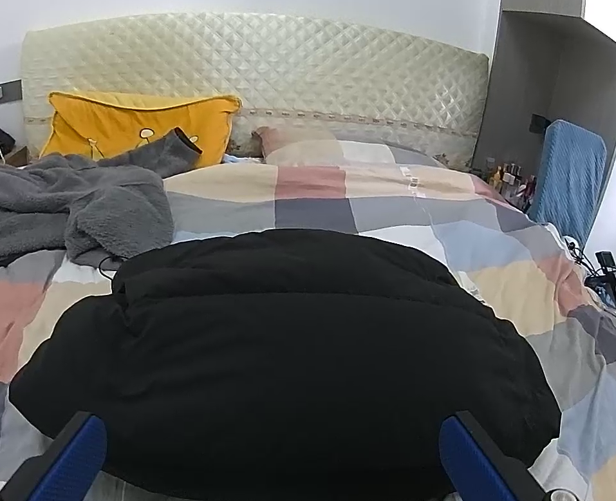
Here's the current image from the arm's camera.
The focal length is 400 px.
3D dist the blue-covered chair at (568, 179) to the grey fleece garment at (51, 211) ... 154.6 centimeters.
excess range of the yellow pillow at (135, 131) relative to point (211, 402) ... 85.5 centimeters.
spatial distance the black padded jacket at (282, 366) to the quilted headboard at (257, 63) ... 120.9 centimeters.
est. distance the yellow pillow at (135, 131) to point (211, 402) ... 109.0 centimeters.
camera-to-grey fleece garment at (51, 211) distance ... 69.3 centimeters.
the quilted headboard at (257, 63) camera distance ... 124.9 centimeters.
